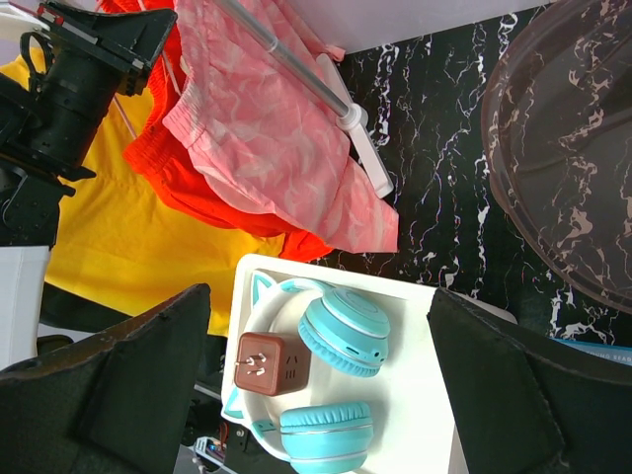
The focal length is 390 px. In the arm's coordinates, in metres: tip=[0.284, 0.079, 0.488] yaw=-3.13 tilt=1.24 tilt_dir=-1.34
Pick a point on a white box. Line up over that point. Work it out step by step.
White box: pixel (415, 394)
Going straight down, the gripper lands at: (508, 338)
Error right in the picture ~ -0.052 m
Error up in the picture ~ -0.055 m
Picture right, in the arm's axes = (cos(yaw), sin(yaw)) = (cos(-3.13), sin(-3.13)) = (-1.000, -0.012)
Picture up, in the arm's axes = (-sin(yaw), cos(yaw)) = (0.012, -1.000)
Move = error right * picture right + error up * picture up = -0.052 * (-1.000, -0.012) + (-0.055) * (0.012, -1.000) = (0.051, 0.056) m
Target = tip + move = (0.284, 0.079) + (0.051, 0.056) = (0.335, 0.135) m
Distance to move = sqrt(0.051**2 + 0.056**2) = 0.076 m
Lined up before moving (within 0.02 m)? 0.076 >= 0.02, so no
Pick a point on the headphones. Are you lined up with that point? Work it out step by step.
Headphones: pixel (346, 331)
Going straight down, the gripper lands at: (508, 338)
Error right in the picture ~ -0.080 m
Error up in the picture ~ -0.002 m
Picture right, in the arm's axes = (cos(yaw), sin(yaw)) = (cos(-3.13), sin(-3.13)) = (-1.000, -0.012)
Picture up, in the arm's axes = (-sin(yaw), cos(yaw)) = (0.012, -1.000)
Move = error right * picture right + error up * picture up = -0.080 * (-1.000, -0.012) + (-0.002) * (0.012, -1.000) = (0.080, 0.003) m
Target = tip + move = (0.284, 0.079) + (0.080, 0.003) = (0.364, 0.082) m
Distance to move = sqrt(0.080**2 + 0.003**2) = 0.080 m
Lined up (within 0.02 m)? 0.080 >= 0.02, so no
